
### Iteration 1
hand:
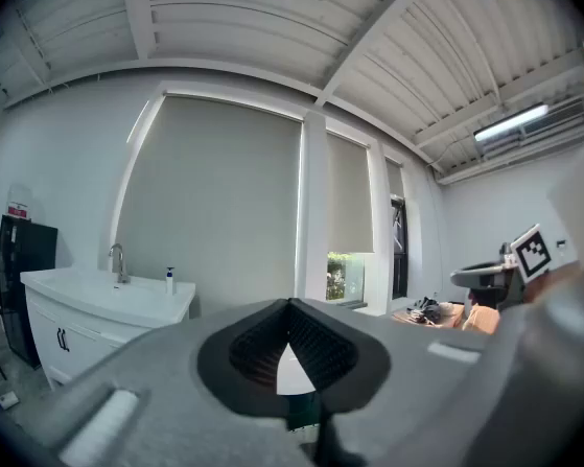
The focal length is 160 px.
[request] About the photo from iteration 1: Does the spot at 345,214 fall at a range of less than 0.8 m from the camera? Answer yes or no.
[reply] No

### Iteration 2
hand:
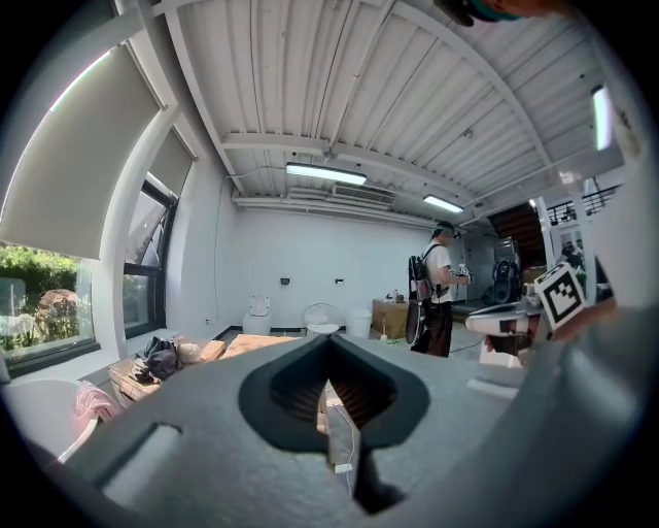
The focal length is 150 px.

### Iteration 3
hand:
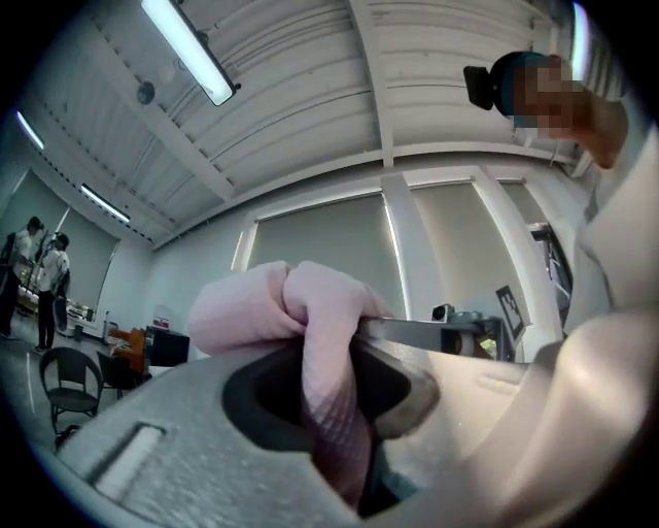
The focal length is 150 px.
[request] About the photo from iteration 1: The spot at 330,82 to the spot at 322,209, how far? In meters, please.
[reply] 1.30
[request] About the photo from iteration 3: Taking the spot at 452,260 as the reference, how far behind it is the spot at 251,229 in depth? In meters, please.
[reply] 0.81
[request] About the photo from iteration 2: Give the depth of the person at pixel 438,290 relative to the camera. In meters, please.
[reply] 1.33
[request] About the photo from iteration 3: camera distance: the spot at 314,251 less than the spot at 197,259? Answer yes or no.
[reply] Yes
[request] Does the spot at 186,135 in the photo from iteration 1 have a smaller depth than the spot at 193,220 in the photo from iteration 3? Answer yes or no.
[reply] Yes
